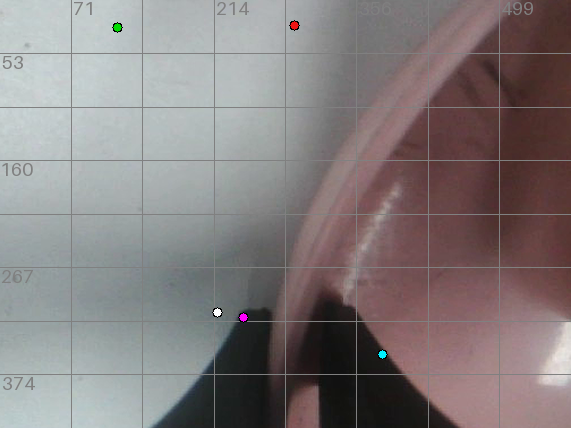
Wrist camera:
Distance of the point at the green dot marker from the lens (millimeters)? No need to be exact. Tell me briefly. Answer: Somewhere near 112 millimetres.
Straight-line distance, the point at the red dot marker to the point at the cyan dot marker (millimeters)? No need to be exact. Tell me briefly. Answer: Approximately 57 millimetres.
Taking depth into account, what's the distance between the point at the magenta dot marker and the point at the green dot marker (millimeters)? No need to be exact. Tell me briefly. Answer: Roughly 52 millimetres in a straight line.
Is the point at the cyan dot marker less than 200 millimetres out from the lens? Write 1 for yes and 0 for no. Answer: 1
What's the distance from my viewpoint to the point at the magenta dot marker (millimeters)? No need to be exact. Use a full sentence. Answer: The camera is 114 millimetres from the point at the magenta dot marker.
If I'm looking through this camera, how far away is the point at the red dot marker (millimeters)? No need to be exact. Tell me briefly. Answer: Depth: 116 millimetres.
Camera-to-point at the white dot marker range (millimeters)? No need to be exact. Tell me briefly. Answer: Maybe 132 millimetres.
